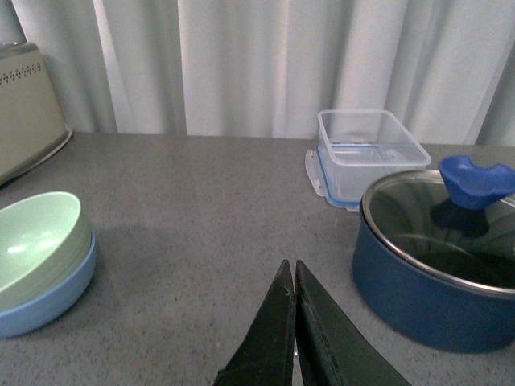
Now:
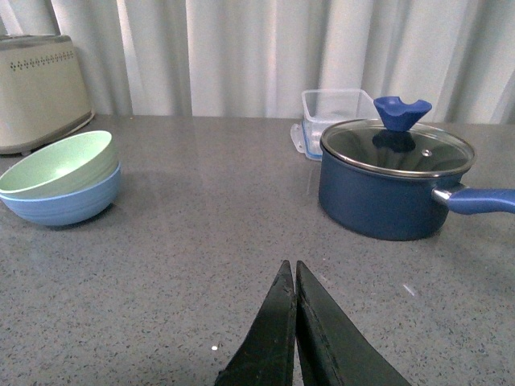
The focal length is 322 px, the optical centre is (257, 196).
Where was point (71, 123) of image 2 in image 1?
[43, 149]
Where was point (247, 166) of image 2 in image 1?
[257, 217]
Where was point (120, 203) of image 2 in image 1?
[97, 282]
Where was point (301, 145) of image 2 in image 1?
[320, 184]
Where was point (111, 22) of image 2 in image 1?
[87, 25]
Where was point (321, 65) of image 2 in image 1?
[338, 78]
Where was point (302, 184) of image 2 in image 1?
[328, 248]
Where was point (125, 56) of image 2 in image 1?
[106, 66]
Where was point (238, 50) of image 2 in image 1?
[241, 60]
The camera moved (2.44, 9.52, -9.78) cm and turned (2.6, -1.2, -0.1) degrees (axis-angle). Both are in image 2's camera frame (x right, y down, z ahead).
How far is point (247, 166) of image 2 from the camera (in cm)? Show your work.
In image 1: (257, 217)
Lens distortion: small
With the camera's turn undone = (257, 217) rotated by (-2.6, 1.2, 0.1) degrees = (264, 232)
Parallax in y = 232 − 166 = 66 px
Pixels from centre = 232 − 196 = 36 px
Depth = (focal length × move down − pixels from centre × move ahead) ÷ parallax = (322 × 9.52 − 36 × (-9.78)) ÷ 66 = (3065.44 − (-352.08)) ÷ 66 = 3417.52 ÷ 66 = 51.8 cm
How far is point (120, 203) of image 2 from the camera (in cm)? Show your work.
In image 1: (97, 282)
Lens distortion: small
With the camera's turn undone = (97, 282) rotated by (-2.6, 1.2, 0.1) degrees = (103, 297)
Parallax in y = 297 − 203 = 94 px
Pixels from centre = 297 − 196 = 101 px
Depth = (focal length × move down − pixels from centre × move ahead) ÷ parallax = (322 × 9.52 − 101 × (-9.78)) ÷ 94 = (3065.44 − (-987.78)) ÷ 94 = 4053.22 ÷ 94 = 43.1 cm
